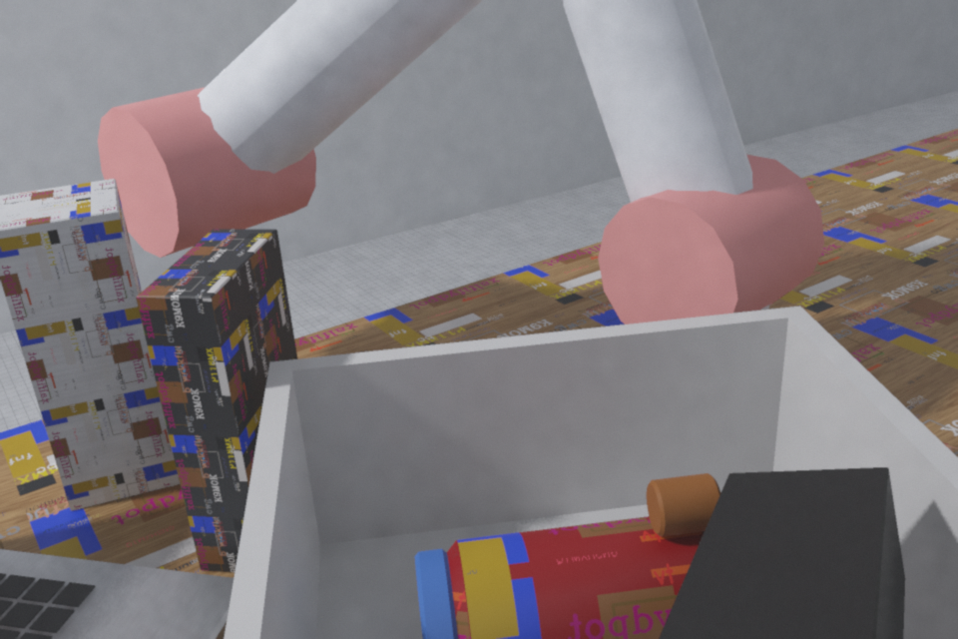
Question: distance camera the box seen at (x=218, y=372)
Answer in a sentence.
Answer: I'd estimate 18.6 inches.

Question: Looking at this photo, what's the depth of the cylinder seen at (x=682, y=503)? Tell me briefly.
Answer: About 16.0 inches.

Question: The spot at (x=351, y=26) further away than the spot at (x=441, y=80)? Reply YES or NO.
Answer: NO

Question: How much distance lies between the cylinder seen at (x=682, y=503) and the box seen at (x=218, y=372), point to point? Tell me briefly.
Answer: approx 9.3 inches

